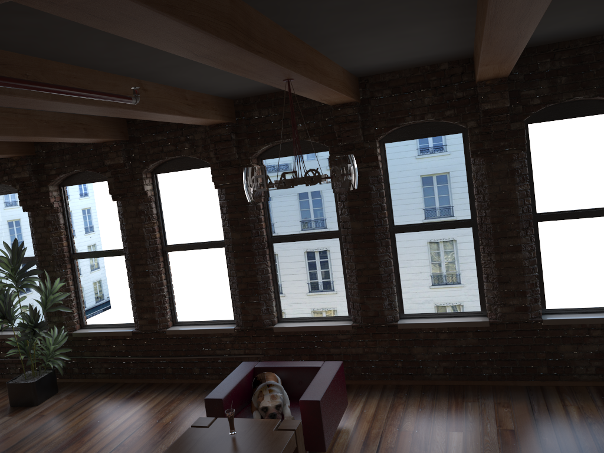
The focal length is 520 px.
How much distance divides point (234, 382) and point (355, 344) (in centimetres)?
160

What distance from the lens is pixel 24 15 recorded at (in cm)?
252

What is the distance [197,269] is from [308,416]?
9.27 ft

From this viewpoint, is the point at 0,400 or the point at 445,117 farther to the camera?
the point at 0,400

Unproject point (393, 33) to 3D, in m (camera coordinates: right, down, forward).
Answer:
(0.67, -1.23, 3.82)

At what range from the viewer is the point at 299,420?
160 inches

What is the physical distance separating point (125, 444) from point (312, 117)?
3873mm

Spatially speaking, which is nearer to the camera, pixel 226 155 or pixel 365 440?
pixel 365 440

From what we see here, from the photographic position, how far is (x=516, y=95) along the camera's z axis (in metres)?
5.13

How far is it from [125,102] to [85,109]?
2.96ft

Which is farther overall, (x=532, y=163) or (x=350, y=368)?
(x=350, y=368)

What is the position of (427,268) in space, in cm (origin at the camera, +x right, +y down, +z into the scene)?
(139, 73, 576)

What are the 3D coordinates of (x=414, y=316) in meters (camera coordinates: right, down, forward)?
(1.26, 1.27, 5.84)

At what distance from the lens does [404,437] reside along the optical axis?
4681mm

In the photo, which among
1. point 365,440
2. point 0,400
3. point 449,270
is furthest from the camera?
point 0,400

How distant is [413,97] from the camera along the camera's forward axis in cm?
542

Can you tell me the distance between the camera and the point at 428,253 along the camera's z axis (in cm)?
574

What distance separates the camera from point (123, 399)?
6.33m

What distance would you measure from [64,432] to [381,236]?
4.03 metres

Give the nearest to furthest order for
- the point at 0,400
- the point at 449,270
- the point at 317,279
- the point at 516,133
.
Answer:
the point at 516,133 → the point at 449,270 → the point at 317,279 → the point at 0,400

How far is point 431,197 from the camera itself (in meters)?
5.70

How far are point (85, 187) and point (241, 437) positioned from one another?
4432 millimetres

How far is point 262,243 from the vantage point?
244 inches
